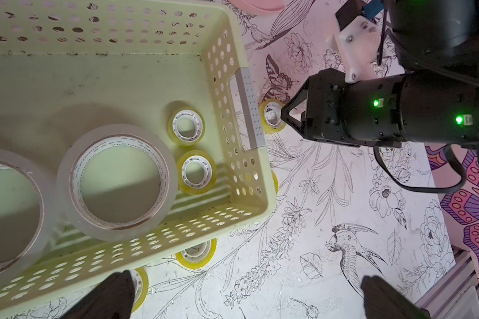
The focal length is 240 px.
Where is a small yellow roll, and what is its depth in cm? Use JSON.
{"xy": [194, 158], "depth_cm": 28.7}
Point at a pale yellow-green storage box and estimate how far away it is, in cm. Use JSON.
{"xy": [38, 63], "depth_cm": 24.1}
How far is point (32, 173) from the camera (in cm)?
19.3
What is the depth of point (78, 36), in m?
0.236
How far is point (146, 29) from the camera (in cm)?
25.0
